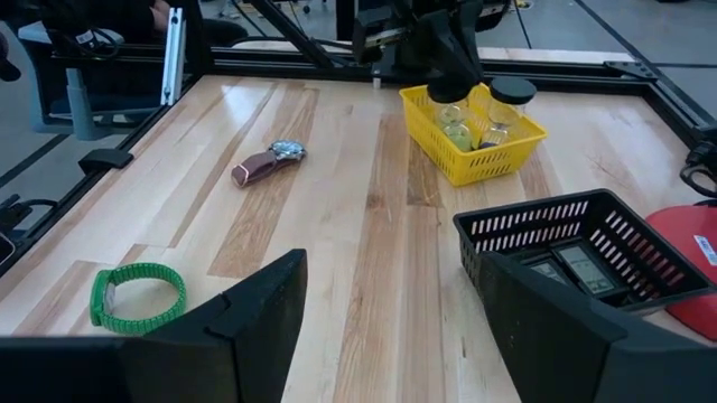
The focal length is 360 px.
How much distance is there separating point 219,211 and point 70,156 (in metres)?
2.003

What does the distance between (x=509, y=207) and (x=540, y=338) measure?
254 millimetres

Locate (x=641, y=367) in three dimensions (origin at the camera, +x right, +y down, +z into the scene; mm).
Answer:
(40, 23, 52)

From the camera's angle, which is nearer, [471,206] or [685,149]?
[471,206]

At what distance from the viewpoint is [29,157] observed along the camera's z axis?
182.9cm

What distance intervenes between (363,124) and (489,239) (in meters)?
0.261

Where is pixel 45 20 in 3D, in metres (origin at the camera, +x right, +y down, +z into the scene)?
(-0.529, -0.309, 0.608)

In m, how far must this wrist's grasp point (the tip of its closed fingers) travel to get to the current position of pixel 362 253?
0.241

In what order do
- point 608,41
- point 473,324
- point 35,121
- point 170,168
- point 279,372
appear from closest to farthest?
point 279,372, point 473,324, point 170,168, point 35,121, point 608,41

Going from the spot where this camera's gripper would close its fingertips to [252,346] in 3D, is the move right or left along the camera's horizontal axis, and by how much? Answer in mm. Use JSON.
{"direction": "left", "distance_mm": 30}

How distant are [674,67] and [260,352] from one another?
11.697 ft

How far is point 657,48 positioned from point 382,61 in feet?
11.007

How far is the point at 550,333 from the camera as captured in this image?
0.236 feet

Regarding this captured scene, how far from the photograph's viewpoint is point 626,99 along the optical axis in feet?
1.848

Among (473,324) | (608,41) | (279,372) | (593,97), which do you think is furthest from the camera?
(608,41)

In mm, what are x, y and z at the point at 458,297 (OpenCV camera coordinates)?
(84, 80, 313)

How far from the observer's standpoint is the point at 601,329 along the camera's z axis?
6.2cm

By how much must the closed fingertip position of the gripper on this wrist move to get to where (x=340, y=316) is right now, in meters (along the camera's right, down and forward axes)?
(-0.028, 0.074, 0.192)

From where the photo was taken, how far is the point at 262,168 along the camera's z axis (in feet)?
1.379

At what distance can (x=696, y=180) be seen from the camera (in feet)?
1.361

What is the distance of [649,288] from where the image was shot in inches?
11.66

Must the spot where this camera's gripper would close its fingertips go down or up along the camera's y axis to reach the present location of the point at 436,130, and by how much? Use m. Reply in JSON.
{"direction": "up", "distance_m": 0.102}

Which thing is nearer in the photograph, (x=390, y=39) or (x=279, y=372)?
(x=279, y=372)

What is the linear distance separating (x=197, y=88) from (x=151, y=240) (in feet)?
1.088

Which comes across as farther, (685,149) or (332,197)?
(685,149)

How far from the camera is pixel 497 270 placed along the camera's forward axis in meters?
0.093

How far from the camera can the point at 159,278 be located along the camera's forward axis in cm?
31.8
